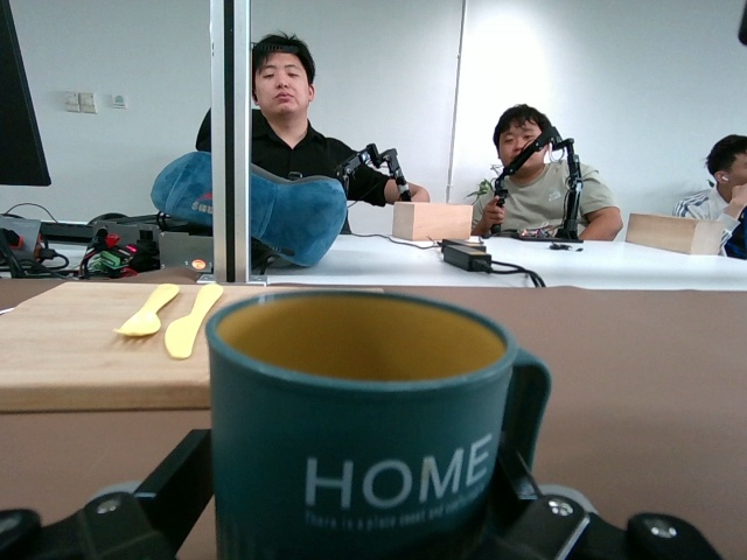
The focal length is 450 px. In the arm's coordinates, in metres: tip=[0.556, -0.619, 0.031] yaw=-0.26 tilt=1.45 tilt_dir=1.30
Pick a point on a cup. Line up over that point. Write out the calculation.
Cup: at (361, 432)
Spot straight below the gripper: (348, 456)
Offset right in the image ≈ 0.005 m
Offset up in the image ≈ -0.069 m (measured in the arm's xy plane; from this camera angle, the point appears above the landing spot)
Image right, in the arm's axes = (cos(yaw), sin(yaw)) = (cos(-0.26), sin(-0.26)) = (0.966, -0.257)
Image up, in the arm's axes = (-sin(yaw), cos(yaw)) = (0.257, 0.966)
Move = offset right × image right + offset up × image up = 0.005 × (0.966, -0.257) + (-0.069) × (0.257, 0.966) = (-0.013, -0.068) m
New position = tip + move = (0.556, -0.619) + (-0.013, -0.068) = (0.543, -0.687) m
Length of the move = √((-0.013)² + (-0.068)²) = 0.069 m
Already lined up (within 0.02 m)? 0.069 ≥ 0.02, so no
